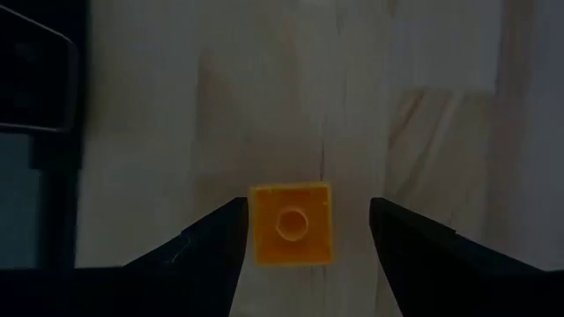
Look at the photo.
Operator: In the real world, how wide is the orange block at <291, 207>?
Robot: About 3.0 cm.
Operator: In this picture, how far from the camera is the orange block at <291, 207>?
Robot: About 11.2 cm.
